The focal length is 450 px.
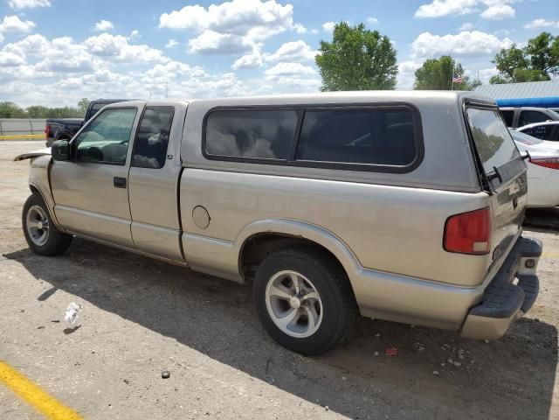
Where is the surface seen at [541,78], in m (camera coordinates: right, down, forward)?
(36.39, -18.28, 61.97)

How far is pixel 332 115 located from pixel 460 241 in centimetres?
119

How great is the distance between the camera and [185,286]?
4.54m

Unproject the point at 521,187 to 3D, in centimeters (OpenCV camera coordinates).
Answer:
(189, -17, 347)

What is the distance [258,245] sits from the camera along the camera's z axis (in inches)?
141

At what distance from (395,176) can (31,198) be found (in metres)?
4.47

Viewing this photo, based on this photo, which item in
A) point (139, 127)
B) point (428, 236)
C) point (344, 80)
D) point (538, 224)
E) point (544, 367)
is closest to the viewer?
point (428, 236)

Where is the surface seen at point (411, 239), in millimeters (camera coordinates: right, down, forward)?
(776, 172, 2611)

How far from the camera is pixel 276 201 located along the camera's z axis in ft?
10.3

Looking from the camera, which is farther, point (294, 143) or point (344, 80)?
point (344, 80)

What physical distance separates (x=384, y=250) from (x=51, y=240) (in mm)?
4095

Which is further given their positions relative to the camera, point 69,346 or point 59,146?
point 59,146

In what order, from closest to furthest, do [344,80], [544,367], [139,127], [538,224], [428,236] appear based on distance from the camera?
[428,236] → [544,367] → [139,127] → [538,224] → [344,80]

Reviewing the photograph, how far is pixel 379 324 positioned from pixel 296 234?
1304mm

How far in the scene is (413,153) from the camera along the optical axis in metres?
2.69

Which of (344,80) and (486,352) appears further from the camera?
(344,80)

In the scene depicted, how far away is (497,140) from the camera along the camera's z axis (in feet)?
11.1

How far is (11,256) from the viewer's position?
5324 millimetres

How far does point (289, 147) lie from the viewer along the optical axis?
10.5 ft

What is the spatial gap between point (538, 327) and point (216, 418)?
9.08 ft

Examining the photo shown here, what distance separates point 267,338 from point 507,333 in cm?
196

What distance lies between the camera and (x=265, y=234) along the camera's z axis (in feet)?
11.0

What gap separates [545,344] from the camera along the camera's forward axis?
346 centimetres
